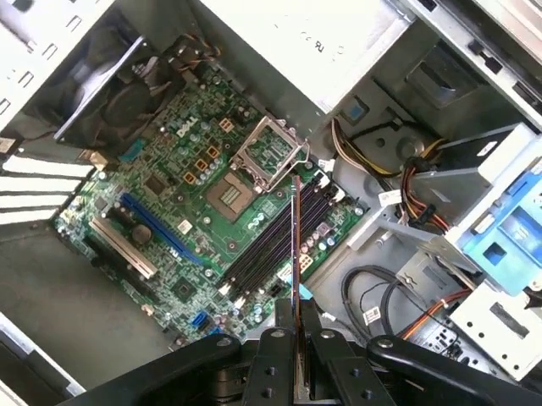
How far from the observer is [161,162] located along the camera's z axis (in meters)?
0.359

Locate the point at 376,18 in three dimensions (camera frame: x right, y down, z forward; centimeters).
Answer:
(6.5, -11.7, 20.6)

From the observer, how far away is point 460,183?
0.793ft

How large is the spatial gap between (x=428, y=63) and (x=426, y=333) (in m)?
0.295

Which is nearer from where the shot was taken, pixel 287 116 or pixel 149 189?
pixel 287 116

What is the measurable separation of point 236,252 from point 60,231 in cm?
19.5

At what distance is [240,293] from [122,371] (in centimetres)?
12.6

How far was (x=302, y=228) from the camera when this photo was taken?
35.0 centimetres

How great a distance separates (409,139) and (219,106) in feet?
0.675

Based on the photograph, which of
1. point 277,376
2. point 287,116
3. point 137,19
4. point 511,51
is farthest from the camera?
point 287,116

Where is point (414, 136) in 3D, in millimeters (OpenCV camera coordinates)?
(153, -75, 357)

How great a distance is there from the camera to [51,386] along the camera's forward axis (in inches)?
8.33

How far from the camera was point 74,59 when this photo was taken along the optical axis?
0.206 m

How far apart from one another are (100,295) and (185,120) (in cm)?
20.1

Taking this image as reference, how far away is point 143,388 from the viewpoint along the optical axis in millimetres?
82

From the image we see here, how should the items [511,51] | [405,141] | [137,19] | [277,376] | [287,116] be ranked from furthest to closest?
[405,141] > [287,116] > [137,19] > [511,51] > [277,376]

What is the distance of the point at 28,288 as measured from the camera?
0.278 meters

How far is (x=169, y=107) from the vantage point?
0.356 meters

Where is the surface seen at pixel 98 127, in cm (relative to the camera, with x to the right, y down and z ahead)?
(-12.9, -5.9, 24.7)

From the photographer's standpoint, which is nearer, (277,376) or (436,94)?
(277,376)

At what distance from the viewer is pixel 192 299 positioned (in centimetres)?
36.4

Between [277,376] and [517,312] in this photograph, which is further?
[517,312]

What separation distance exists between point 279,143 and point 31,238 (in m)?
0.269
